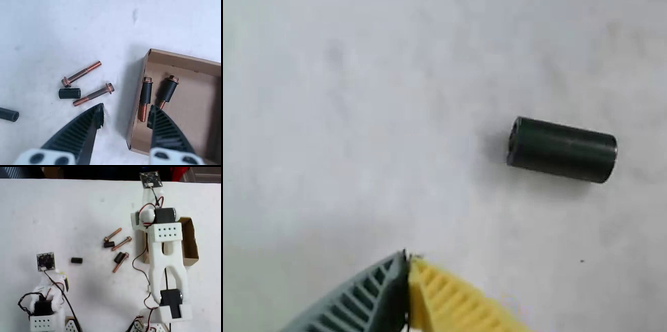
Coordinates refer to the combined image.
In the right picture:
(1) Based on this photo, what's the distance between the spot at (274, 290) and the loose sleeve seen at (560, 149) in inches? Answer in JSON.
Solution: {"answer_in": 4.0}
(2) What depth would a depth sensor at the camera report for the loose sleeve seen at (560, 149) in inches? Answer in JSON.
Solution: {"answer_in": 6.0}
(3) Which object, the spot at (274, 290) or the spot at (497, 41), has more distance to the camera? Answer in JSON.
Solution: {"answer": "spot at (497, 41)"}
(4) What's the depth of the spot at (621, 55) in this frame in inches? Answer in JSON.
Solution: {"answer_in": 7.1}
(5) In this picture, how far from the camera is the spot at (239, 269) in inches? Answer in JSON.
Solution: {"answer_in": 5.7}
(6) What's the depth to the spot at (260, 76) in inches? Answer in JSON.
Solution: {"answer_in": 6.6}
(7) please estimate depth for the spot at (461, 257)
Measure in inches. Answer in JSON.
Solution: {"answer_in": 6.0}
